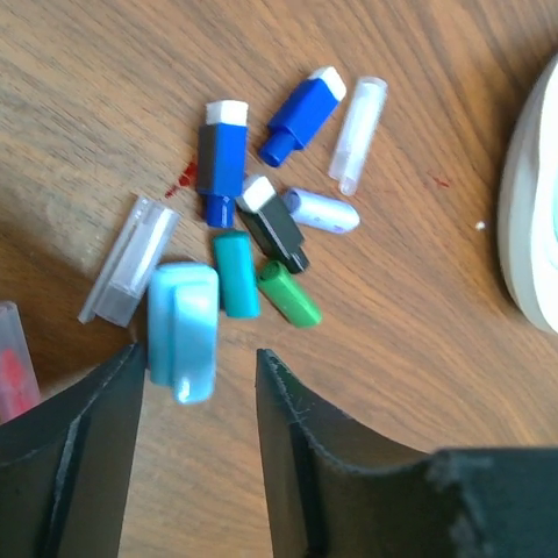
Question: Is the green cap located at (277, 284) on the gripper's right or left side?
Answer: right

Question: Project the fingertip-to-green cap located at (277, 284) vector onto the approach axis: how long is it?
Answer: 3.2 cm

